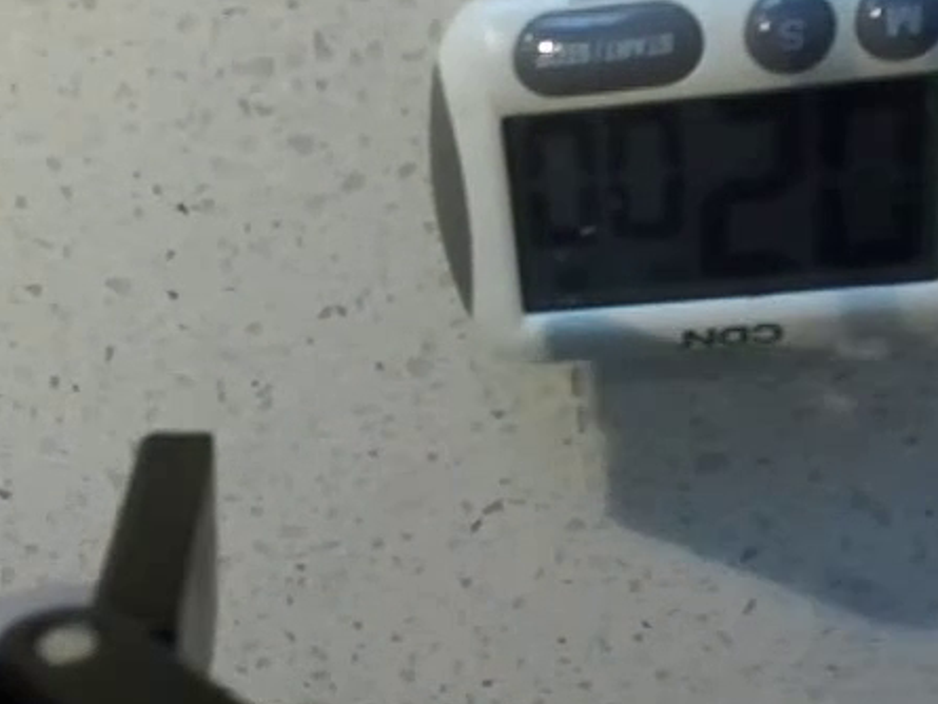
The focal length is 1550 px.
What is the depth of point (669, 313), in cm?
24.2
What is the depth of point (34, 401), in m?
0.285
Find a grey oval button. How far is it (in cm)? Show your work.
Location: (603, 49)
Edges: (514, 59), (702, 37)
Size in pixels = √((702 - 514)² + (59 - 37)²) = 189 px
Real size ≈ 2.7 cm
Depth = focal length · real size / size in pixels = 1550 · 2.7 / 189 = 22.1 cm
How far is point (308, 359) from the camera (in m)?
0.274
